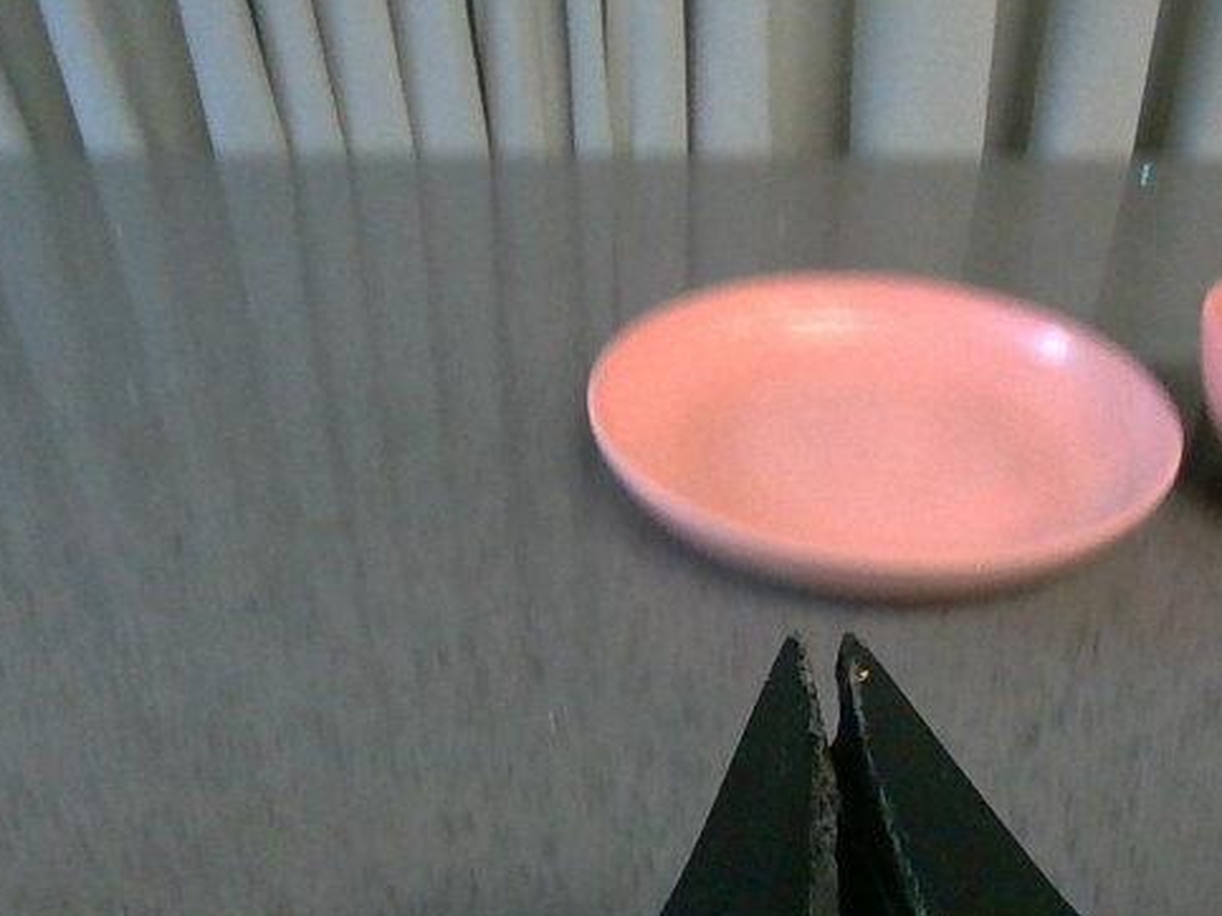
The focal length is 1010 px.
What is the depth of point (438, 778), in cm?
23.3
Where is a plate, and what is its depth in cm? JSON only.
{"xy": [843, 433], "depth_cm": 36.3}
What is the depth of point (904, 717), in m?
0.085
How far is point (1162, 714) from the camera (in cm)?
25.2
